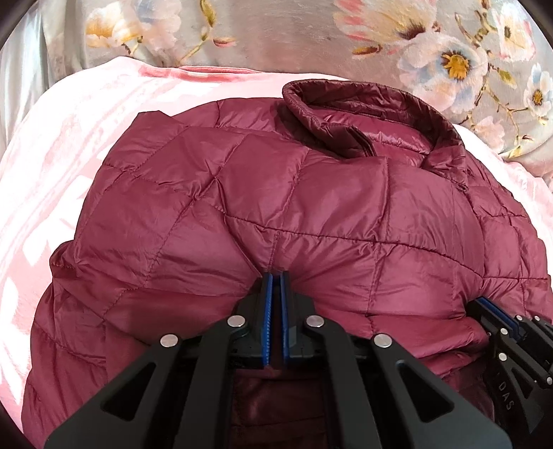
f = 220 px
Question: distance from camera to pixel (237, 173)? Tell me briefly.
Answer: 14.3 cm.

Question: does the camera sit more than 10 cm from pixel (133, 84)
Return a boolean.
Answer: true

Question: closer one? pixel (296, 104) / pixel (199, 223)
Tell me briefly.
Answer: Pixel (199, 223), I think.

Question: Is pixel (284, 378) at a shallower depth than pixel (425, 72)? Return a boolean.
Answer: true

